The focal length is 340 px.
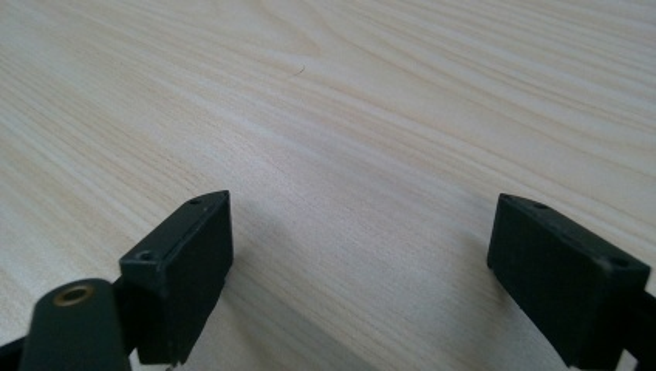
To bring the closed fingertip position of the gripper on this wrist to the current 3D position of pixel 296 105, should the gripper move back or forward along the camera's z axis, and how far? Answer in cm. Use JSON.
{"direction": "forward", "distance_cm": 2.1}

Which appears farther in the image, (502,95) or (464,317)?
(502,95)

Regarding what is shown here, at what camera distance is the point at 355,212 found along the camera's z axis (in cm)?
11.1

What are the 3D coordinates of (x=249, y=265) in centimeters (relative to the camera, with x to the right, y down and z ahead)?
(-2.4, 2.4, 10.3)

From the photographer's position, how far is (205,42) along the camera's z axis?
15.1cm

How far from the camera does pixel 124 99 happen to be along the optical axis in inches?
5.34

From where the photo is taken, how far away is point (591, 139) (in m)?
0.12

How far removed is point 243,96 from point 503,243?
0.11 m

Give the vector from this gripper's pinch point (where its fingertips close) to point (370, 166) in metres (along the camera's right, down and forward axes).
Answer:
(0.007, -0.015, 0.008)

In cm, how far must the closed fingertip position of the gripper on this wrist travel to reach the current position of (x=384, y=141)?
3.1

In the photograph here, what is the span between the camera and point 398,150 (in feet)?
0.40

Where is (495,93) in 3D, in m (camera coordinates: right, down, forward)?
(0.069, -0.038, 0.137)

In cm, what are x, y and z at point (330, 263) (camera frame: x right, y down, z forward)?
(0.1, 2.4, 10.3)

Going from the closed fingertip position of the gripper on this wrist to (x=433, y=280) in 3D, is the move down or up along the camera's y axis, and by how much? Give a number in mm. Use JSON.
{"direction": "down", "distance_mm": 20}

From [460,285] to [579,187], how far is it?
58mm

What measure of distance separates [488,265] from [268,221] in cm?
7.0

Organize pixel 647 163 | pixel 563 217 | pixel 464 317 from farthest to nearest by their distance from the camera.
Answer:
pixel 647 163, pixel 464 317, pixel 563 217

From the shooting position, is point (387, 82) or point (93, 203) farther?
point (387, 82)

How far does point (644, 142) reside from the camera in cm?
12.5

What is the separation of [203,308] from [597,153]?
14.1 centimetres

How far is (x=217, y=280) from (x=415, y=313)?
0.06m

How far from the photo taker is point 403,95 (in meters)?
0.14

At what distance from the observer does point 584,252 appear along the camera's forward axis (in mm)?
63

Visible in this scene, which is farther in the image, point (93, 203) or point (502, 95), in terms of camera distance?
point (502, 95)

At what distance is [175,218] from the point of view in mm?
71

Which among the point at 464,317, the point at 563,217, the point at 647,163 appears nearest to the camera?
the point at 563,217

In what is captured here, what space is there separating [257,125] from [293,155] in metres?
0.02
